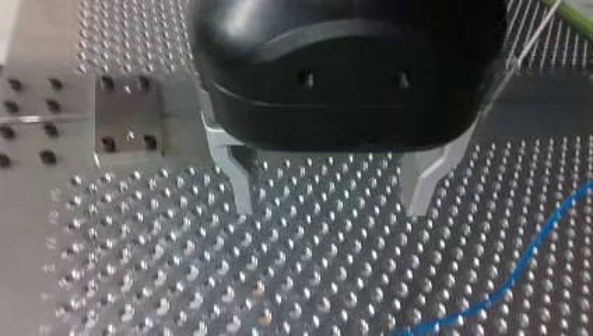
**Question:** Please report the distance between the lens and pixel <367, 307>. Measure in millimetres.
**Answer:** 287

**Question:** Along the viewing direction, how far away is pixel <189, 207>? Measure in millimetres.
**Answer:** 313

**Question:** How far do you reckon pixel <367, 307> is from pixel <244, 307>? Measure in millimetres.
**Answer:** 83

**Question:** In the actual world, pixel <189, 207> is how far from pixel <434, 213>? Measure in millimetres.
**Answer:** 200

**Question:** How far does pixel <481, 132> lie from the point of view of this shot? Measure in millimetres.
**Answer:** 447

